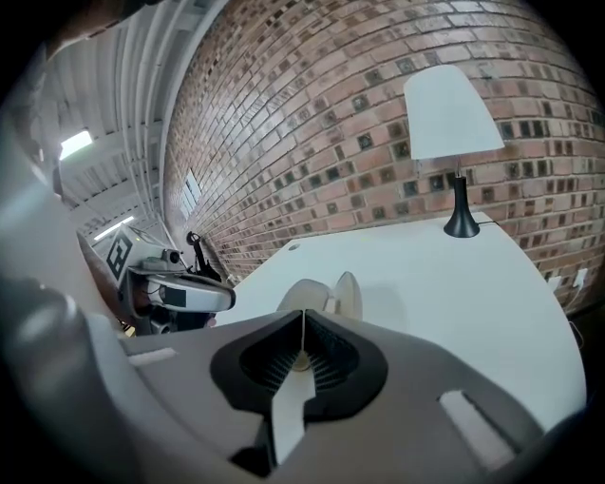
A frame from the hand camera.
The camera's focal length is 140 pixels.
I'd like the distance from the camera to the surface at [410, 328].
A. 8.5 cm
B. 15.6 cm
B.
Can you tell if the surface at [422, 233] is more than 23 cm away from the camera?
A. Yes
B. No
A.
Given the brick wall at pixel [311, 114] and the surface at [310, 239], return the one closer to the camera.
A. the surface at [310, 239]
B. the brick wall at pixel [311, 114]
B.
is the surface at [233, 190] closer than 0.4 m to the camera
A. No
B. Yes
A.
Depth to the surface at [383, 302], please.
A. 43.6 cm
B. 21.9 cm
B.
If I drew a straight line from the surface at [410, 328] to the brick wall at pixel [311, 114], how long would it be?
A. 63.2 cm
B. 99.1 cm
A.
